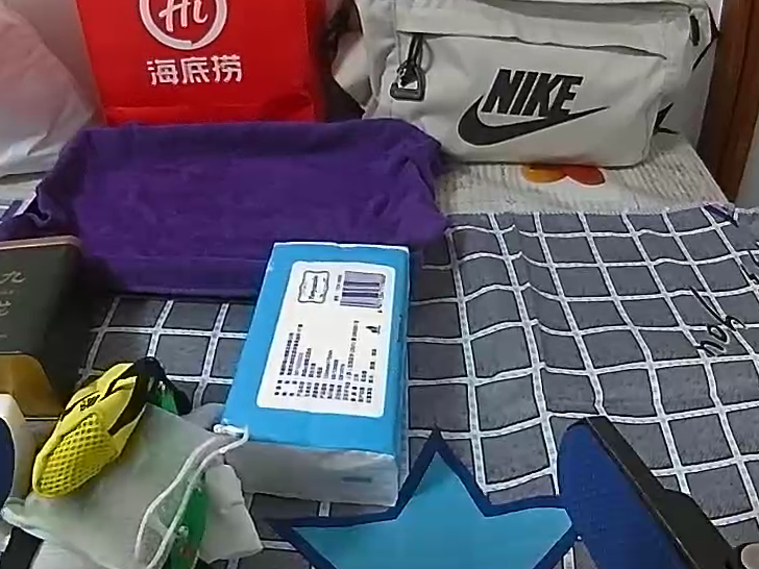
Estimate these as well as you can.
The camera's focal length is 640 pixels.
Exceeds 200 millimeters in width: the blue box at (316, 396)?
No
